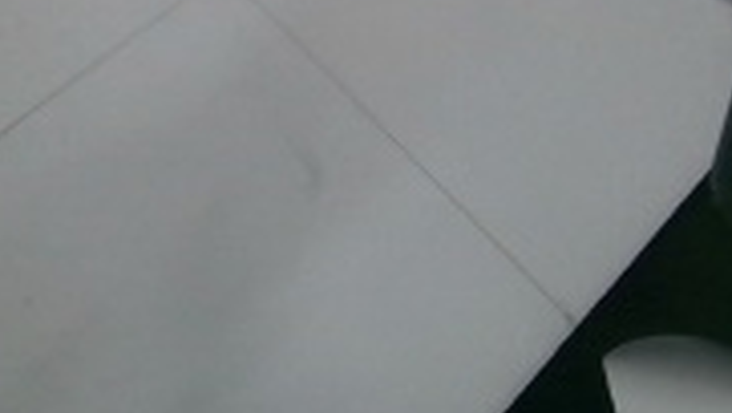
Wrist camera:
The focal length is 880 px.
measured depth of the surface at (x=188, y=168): 17.9cm.
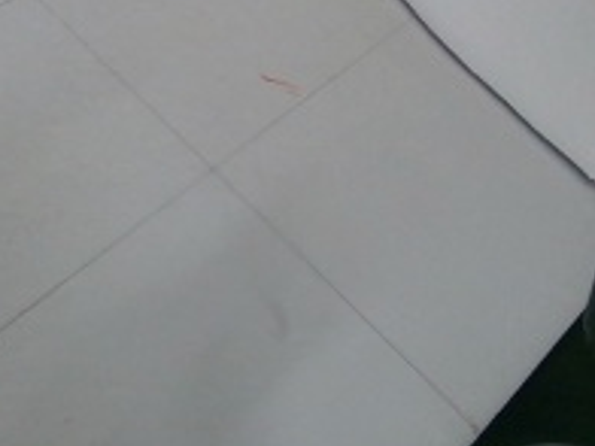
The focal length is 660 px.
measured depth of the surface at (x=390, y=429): 17.8cm.
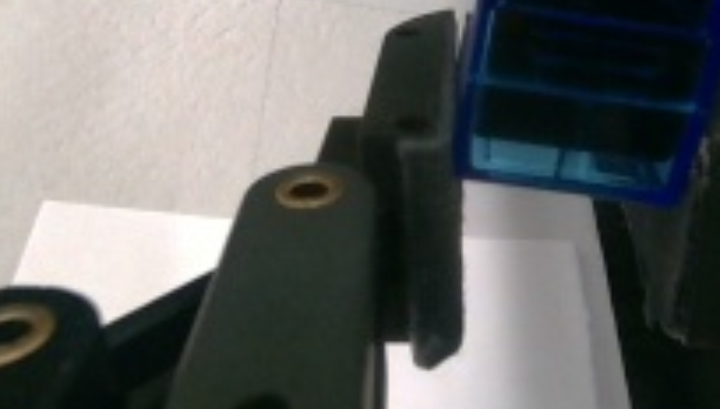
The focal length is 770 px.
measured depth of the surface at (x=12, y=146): 23.4cm.
